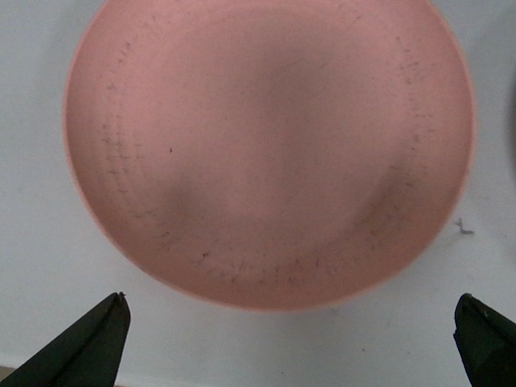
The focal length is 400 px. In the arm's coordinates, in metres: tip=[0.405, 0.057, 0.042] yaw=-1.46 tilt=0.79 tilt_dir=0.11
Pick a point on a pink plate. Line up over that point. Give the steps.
Pink plate: at (270, 121)
Spot straight below the gripper: (260, 309)
Offset right in the image ≈ 0.005 m
Offset up in the image ≈ 0.111 m
Image right, in the arm's axes = (cos(yaw), sin(yaw)) = (cos(-1.46), sin(-1.46)) = (0.111, -0.994)
Image up, in the arm's axes = (-sin(yaw), cos(yaw)) = (0.994, 0.111)
Move = offset right × image right + offset up × image up = 0.005 × (0.111, -0.994) + 0.111 × (0.994, 0.111) = (0.111, 0.007) m
New position = tip + move = (0.405, 0.057) + (0.111, 0.007) = (0.516, 0.064) m
Length of the move = √(0.111² + 0.007²) = 0.111 m
Already lined up (within 0.02 m)? 0.111 ≥ 0.02, so no
